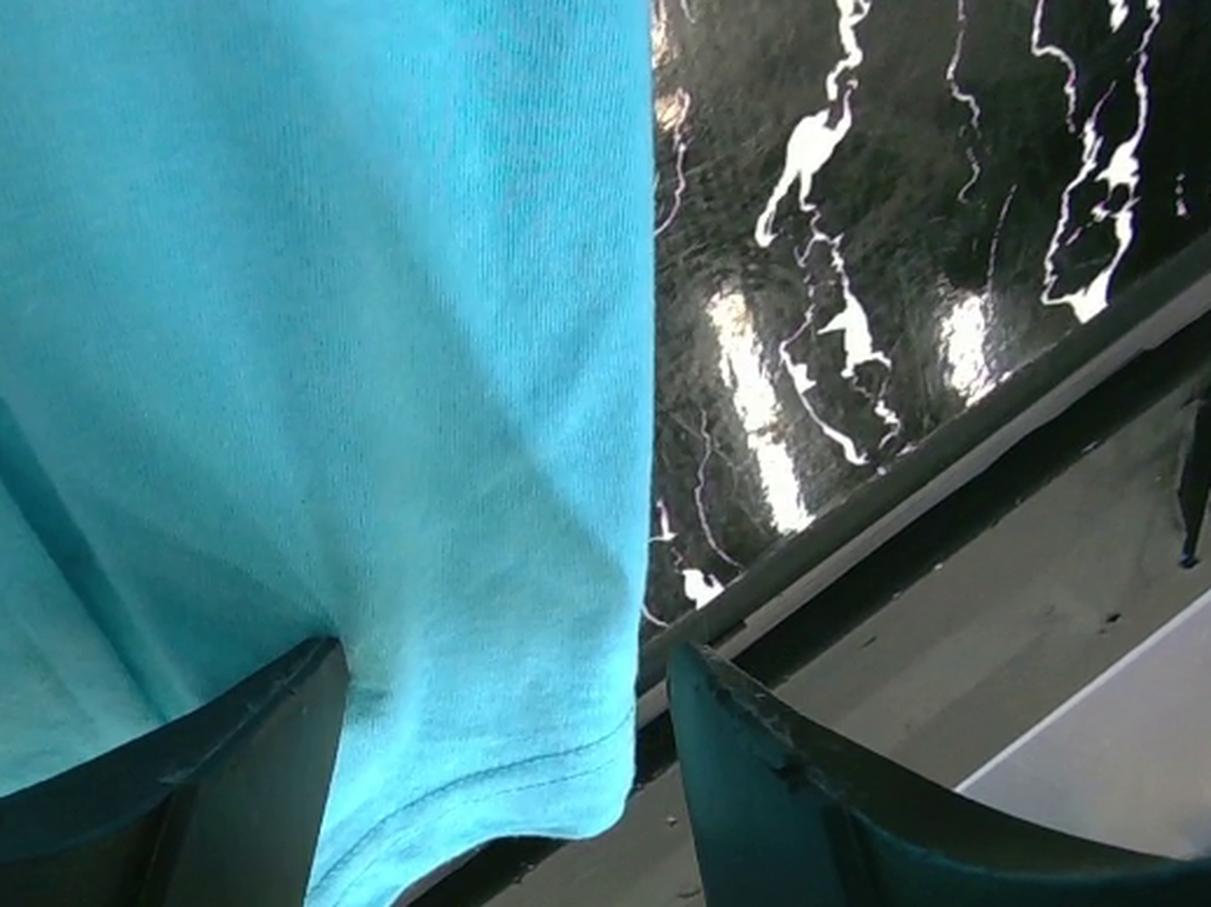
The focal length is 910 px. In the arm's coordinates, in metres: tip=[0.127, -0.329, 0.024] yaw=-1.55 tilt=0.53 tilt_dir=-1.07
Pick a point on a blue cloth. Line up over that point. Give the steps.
Blue cloth: pixel (209, 309)
Going straight down, the gripper lands at: (470, 625)
Offset right in the image ≈ -0.033 m
Offset up in the image ≈ 0.061 m
Image right, in the arm's axes = (cos(yaw), sin(yaw)) = (cos(-1.55), sin(-1.55)) = (0.021, -1.000)
Image up, in the arm's axes = (-sin(yaw), cos(yaw)) = (1.000, 0.021)
Move = offset right * image right + offset up * image up = -0.033 * (0.021, -1.000) + 0.061 * (1.000, 0.021) = (0.060, 0.034) m
New position = tip + move = (0.127, -0.329) + (0.060, 0.034) = (0.187, -0.295) m
Distance to move = sqrt(0.060^2 + 0.034^2) = 0.069 m
Lined up already (within 0.02 m)? 0.069 >= 0.02, so no
